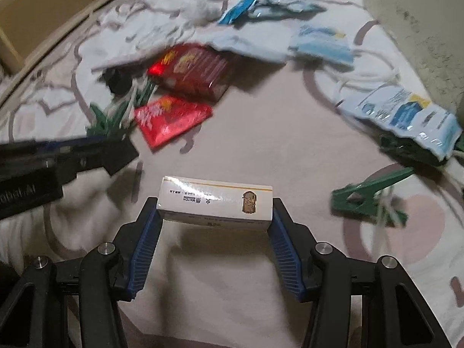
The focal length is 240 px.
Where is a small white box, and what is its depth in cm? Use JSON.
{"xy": [211, 203], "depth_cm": 10.7}
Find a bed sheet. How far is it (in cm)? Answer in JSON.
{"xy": [213, 300], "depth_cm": 11.0}
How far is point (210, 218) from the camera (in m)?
0.104
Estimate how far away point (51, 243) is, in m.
0.157
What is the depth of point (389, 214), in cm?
10.7
